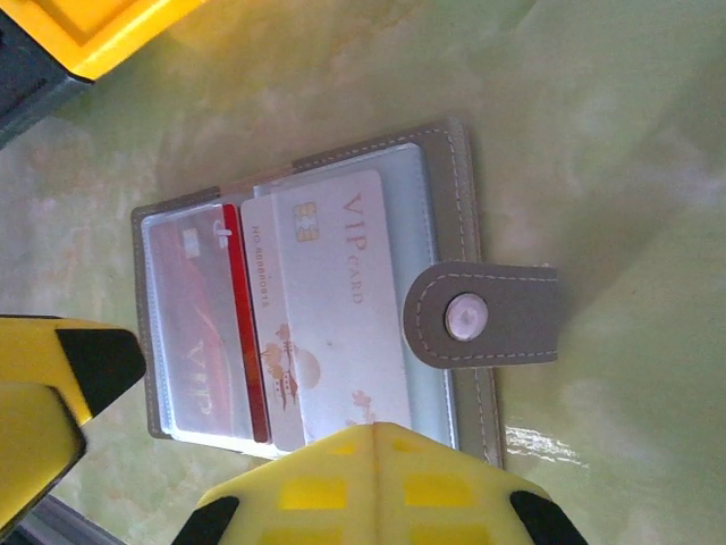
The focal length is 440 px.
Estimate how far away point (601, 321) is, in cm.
10.2
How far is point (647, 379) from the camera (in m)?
0.10
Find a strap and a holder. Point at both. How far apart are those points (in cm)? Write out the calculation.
Strap: pixel (499, 312), depth ≈ 9.5 cm
Holder: pixel (465, 193), depth ≈ 11.6 cm
Difference in the image plane ≈ 2.9 cm
Depth difference = 11.6 - 9.5 = 2.1 cm
Total distance = √(difference in the image plane² + depth difference²) = √(2.9² + 2.1²) = 3.6 cm
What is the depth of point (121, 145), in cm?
21.2
